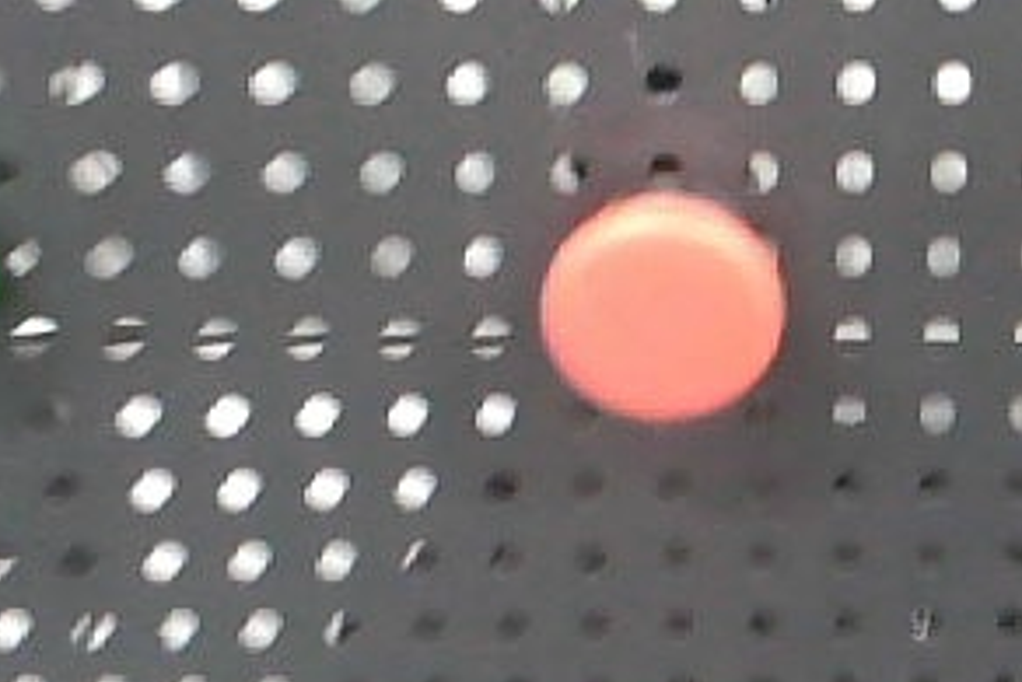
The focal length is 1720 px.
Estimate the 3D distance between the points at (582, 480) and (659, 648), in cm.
4.1
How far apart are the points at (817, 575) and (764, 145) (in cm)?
8.8
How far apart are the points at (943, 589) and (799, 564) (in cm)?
2.8
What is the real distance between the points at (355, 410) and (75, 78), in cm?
7.4
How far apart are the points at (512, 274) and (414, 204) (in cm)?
2.1
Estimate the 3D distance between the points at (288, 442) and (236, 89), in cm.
6.8
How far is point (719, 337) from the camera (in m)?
0.28
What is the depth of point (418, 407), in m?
0.31
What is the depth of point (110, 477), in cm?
31.6
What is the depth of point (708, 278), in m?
0.27
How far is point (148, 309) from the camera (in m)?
0.30
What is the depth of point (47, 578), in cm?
32.7
